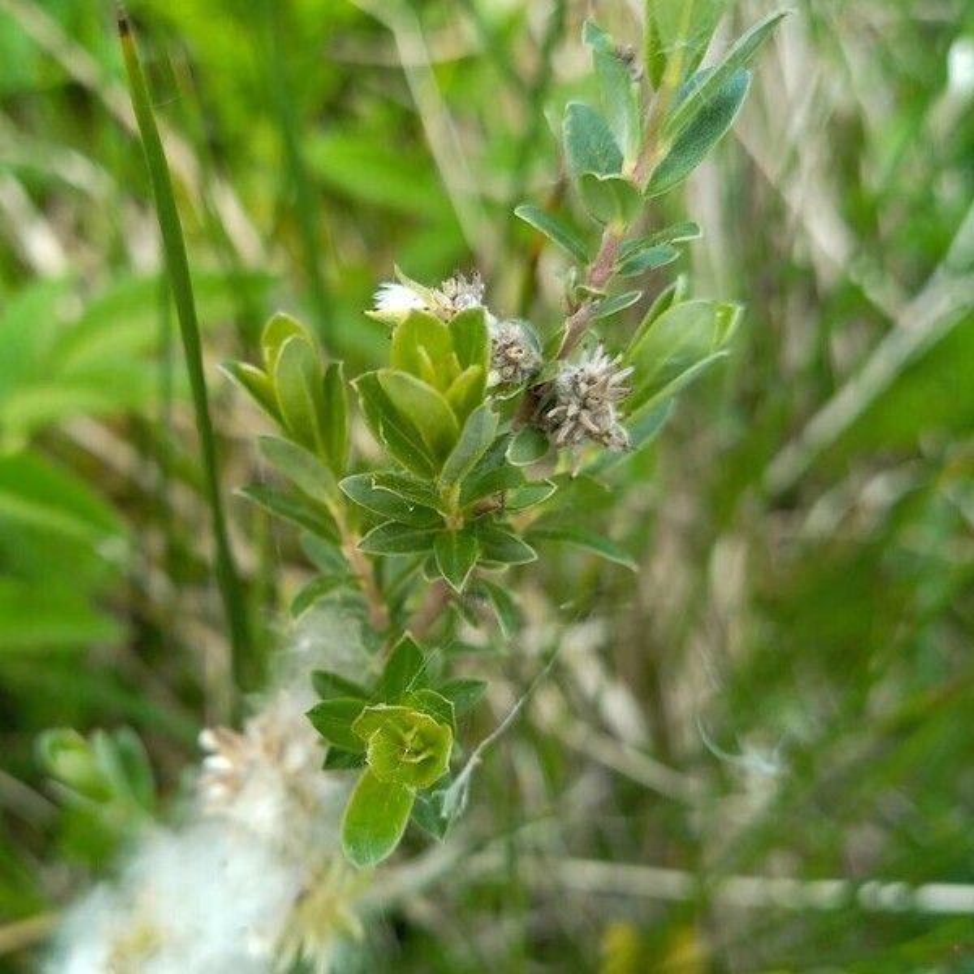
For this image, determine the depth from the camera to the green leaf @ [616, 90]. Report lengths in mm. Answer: Close to 173 mm.
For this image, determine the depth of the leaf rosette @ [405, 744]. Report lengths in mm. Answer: Close to 179 mm.
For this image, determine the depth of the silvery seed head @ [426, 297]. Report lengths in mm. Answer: Close to 171 mm.
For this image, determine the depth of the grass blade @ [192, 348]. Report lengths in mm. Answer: Close to 204 mm.
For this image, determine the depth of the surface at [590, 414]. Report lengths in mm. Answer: Close to 168 mm.
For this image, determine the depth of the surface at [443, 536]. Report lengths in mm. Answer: Close to 179 mm.
